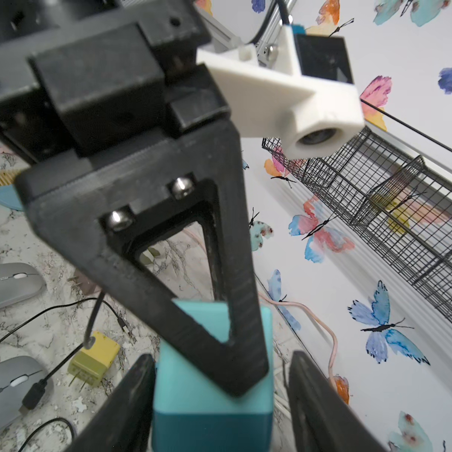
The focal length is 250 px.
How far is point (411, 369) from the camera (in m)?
0.44
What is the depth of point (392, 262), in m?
0.47
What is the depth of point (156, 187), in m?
0.07
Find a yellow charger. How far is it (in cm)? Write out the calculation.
Location: (92, 361)
Edges: (80, 350), (108, 369)
Size in the image = sqrt((108 - 80)^2 + (369 - 350)^2) = 34 px
Real size: about 3.9 cm
Depth = focal length * real size / size in the image = 250 * 3.9 / 34 = 28.7 cm
